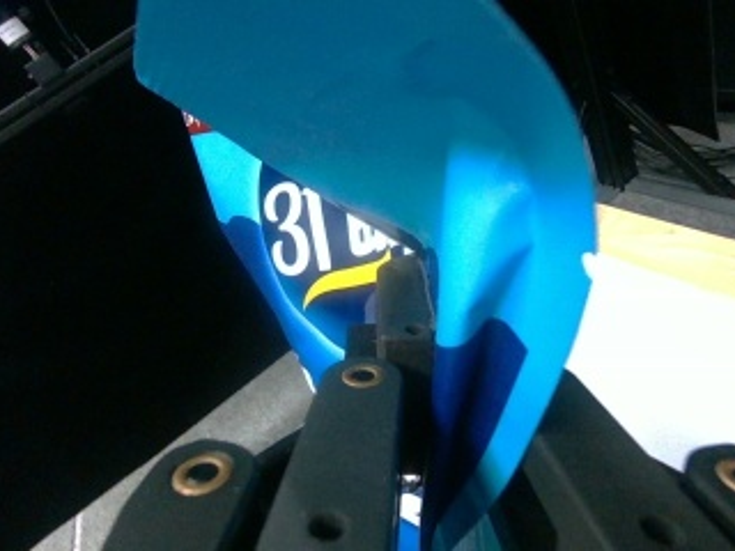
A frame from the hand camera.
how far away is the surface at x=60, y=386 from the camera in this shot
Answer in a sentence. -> The range from the camera to the surface at x=60, y=386 is 111 cm.
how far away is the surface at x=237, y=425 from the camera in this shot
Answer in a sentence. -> The range from the camera to the surface at x=237, y=425 is 137 cm.
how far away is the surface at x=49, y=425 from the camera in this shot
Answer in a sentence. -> The range from the camera to the surface at x=49, y=425 is 114 cm.
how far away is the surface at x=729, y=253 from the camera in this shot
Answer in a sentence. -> The range from the camera to the surface at x=729, y=253 is 43 cm.
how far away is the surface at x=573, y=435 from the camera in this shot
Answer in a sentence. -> The range from the camera to the surface at x=573, y=435 is 6 cm.
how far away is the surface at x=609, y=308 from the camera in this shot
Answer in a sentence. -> The range from the camera to the surface at x=609, y=308 is 43 cm.
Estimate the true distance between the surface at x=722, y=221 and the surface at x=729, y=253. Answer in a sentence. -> distance from the surface at x=722, y=221 to the surface at x=729, y=253 is roughly 96 cm
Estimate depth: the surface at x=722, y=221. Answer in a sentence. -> Looking through the camera, the surface at x=722, y=221 is about 121 cm away.
